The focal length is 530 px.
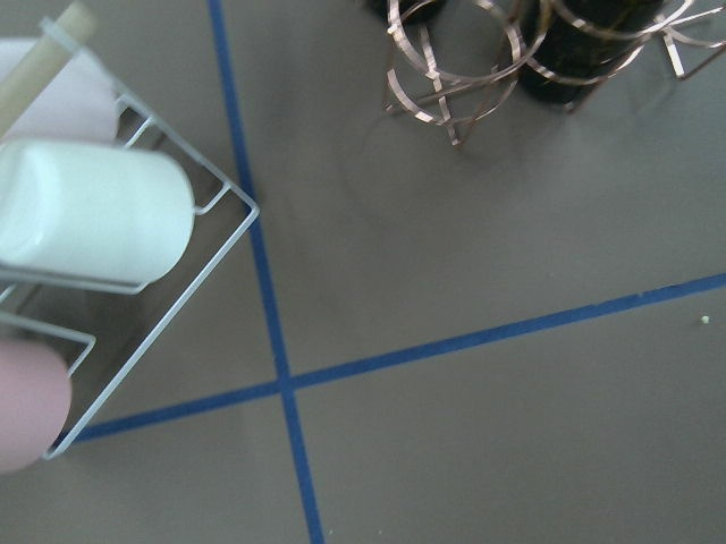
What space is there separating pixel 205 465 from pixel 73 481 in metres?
0.10

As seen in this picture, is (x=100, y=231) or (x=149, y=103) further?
(x=149, y=103)

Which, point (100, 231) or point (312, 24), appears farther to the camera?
point (312, 24)

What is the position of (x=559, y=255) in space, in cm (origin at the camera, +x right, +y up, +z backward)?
(14.4, 1.4, -38.9)

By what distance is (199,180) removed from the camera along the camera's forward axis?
394mm

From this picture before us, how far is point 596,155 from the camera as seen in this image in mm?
394

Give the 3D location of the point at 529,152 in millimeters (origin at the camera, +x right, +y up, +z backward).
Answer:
(124, 92, -394)

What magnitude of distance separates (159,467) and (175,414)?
39mm

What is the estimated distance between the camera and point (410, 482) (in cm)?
37.7

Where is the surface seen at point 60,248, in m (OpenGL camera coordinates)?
(-0.142, 0.012, -0.247)

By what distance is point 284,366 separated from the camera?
15.13 inches

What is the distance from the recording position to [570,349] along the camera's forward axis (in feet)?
1.26

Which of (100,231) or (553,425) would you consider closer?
(100,231)

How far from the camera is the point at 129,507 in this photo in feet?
1.24

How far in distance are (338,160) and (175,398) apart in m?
0.21

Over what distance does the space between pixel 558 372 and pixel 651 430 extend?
7.8cm

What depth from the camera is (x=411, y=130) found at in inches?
15.60

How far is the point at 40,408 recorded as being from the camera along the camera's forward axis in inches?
11.87

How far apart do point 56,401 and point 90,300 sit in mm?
96

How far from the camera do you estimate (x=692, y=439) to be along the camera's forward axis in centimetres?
37.8

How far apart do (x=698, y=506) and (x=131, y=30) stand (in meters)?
0.55
